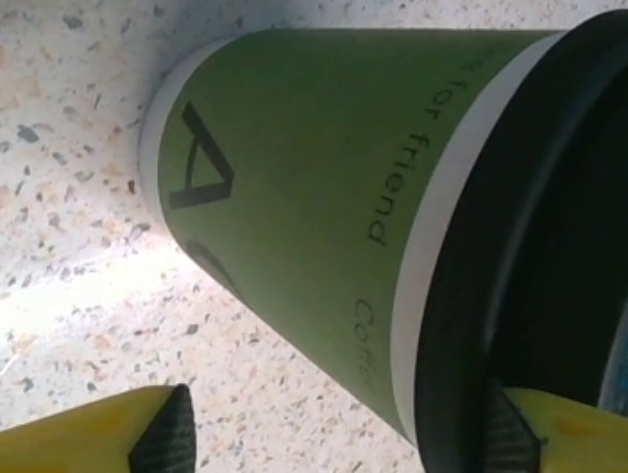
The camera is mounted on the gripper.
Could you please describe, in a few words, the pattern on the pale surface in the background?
Multicoloured speckles, like terrazzo

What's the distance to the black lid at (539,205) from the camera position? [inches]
3.5

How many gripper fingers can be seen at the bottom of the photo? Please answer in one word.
Two

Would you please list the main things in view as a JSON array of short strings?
["green paper cup", "black lid", "speckled surface", "yellow and black gripper fingers"]

